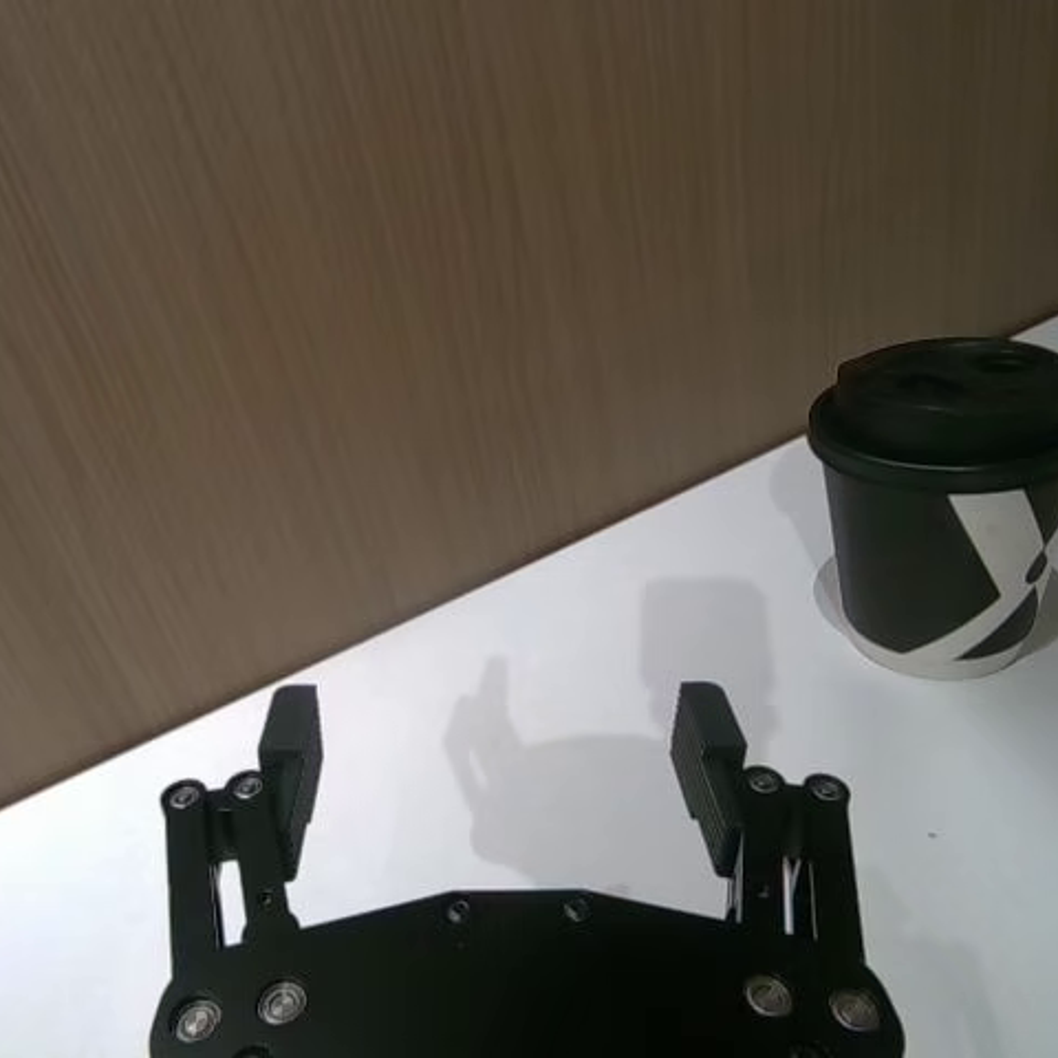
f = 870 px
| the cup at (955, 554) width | 8.3 cm |
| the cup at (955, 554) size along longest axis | 12.3 cm |
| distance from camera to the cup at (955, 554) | 28.1 cm |
